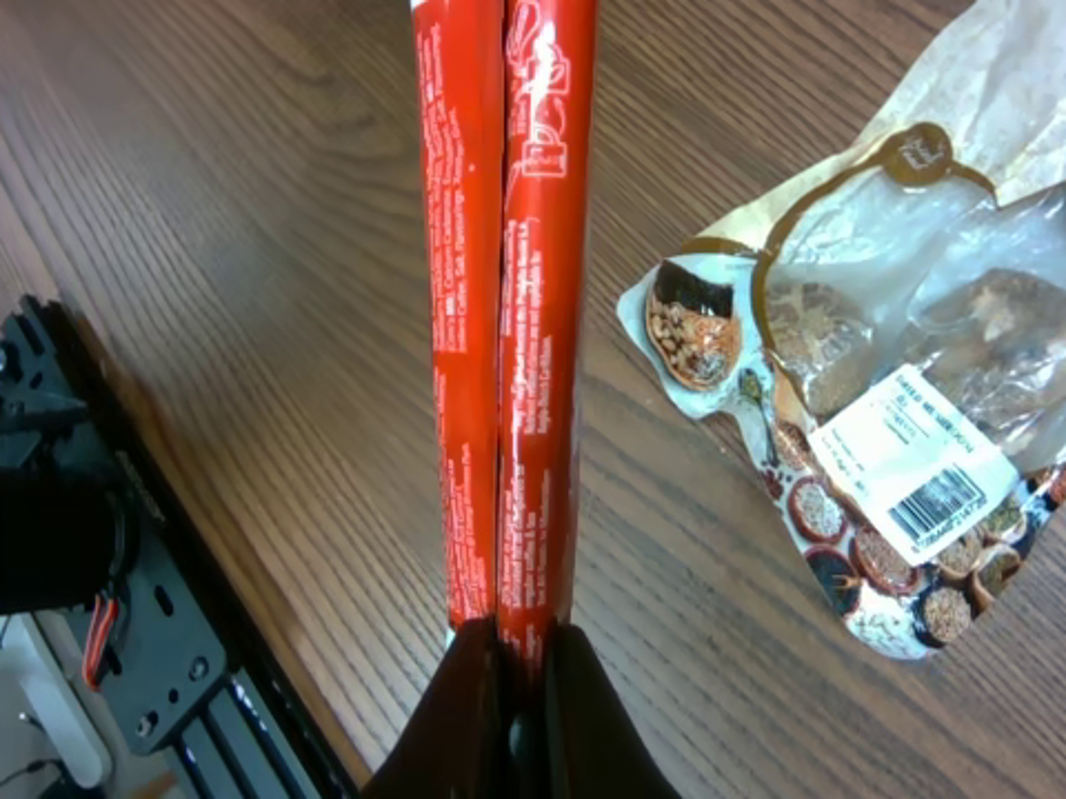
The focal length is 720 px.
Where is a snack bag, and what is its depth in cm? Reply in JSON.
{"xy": [951, 318], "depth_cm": 21.7}
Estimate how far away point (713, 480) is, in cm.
26.0
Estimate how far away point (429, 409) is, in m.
0.312
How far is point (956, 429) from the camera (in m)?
0.205
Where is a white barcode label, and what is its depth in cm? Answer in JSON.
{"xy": [907, 456], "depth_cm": 20.9}
